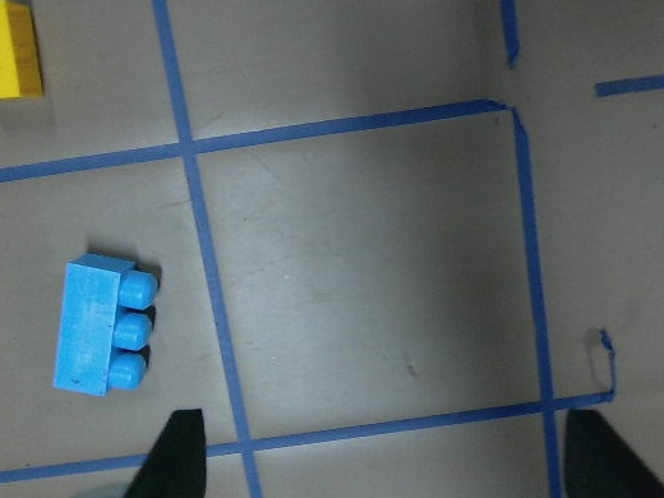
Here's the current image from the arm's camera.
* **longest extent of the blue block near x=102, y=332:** 3.9 in
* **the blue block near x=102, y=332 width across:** 2.4 in
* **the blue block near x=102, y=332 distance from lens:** 16.5 in
